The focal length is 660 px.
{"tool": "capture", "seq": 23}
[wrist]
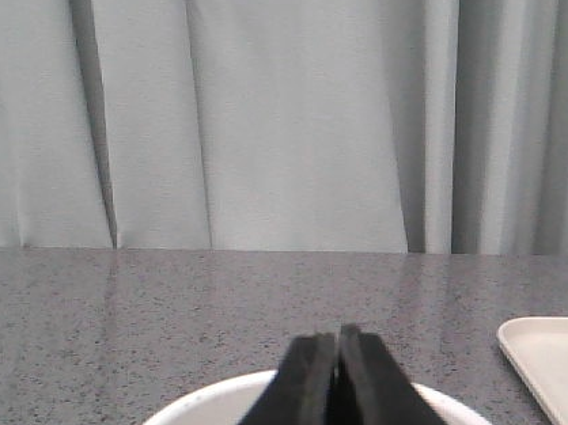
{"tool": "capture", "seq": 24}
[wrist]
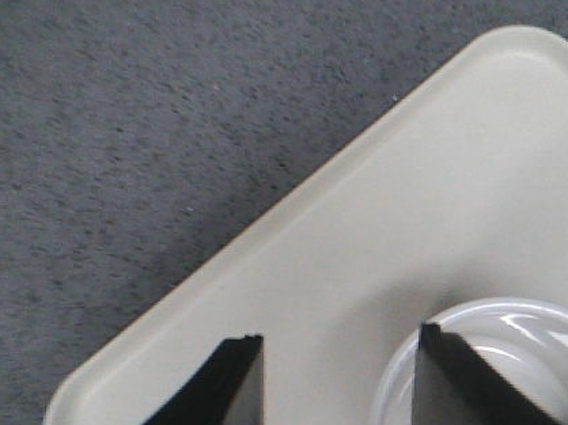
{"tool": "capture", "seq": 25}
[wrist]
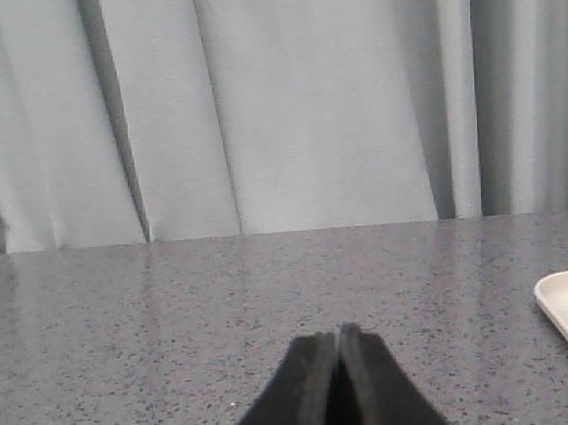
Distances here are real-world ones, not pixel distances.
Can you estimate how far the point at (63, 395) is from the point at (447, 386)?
20.6 cm
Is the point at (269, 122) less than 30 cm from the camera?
no
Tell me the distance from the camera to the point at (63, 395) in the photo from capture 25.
37.2 cm
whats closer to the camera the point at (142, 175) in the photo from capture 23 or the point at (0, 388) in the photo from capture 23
the point at (0, 388) in the photo from capture 23
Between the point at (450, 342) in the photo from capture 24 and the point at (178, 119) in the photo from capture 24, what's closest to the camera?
the point at (450, 342) in the photo from capture 24
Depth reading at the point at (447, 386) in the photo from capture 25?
33.2 cm
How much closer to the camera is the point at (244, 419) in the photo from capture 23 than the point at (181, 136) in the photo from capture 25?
53.4 cm
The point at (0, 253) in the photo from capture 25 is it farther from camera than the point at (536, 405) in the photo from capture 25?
yes
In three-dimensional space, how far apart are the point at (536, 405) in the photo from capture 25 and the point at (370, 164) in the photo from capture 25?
35.0 cm
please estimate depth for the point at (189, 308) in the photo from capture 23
49.2 cm
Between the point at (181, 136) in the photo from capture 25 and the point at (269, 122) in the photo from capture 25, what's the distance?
8.2 cm
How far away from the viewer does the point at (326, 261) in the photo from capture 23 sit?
60.6 cm
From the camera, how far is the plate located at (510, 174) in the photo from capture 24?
30.6 cm
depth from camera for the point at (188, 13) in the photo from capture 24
35.0 cm
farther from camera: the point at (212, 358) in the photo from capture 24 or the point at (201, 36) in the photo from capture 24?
the point at (201, 36) in the photo from capture 24
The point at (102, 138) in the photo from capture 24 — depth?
33.8 cm
